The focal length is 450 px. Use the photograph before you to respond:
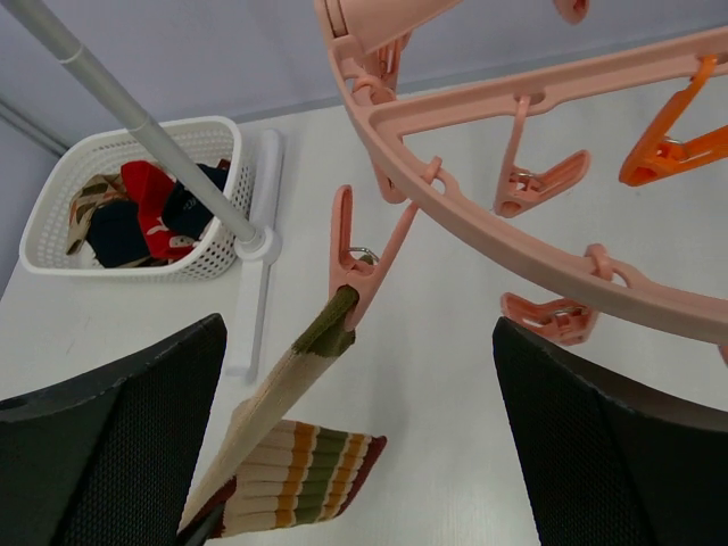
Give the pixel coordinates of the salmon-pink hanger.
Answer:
(546, 91)

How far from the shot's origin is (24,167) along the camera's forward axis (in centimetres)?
81.8

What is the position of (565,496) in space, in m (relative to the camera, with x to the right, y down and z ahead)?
(0.043, 0.048, 0.095)

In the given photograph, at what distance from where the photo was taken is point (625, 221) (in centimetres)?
46.7

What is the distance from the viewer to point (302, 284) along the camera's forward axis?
1.844ft

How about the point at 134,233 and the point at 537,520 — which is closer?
the point at 537,520

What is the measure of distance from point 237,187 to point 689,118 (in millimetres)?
539

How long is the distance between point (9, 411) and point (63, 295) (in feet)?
2.466

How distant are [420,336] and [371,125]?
0.374m

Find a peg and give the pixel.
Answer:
(347,256)

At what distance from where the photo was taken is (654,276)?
43.7 centimetres

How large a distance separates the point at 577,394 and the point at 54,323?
0.786 metres

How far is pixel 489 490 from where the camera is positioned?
40.9 centimetres

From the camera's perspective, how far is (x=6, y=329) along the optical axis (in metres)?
0.706

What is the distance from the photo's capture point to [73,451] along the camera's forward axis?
0.073 metres

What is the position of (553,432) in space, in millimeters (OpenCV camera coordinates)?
(43, 37, 102)

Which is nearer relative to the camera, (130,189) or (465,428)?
(465,428)

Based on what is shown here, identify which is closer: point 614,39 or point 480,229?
point 480,229

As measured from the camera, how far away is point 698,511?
0.061 metres
